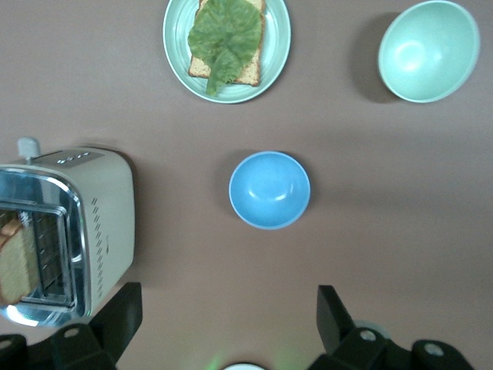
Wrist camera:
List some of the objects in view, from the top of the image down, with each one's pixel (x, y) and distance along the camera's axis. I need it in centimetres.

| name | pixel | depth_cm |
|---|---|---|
| light green plate | [179, 15] | 46.9 |
| green lettuce leaf | [226, 35] | 45.5 |
| mint green bowl | [431, 48] | 46.0 |
| bread slice | [250, 75] | 47.4 |
| blue bowl | [268, 190] | 54.1 |
| silver toaster | [78, 203] | 39.0 |
| bread slice | [18, 272] | 40.7 |

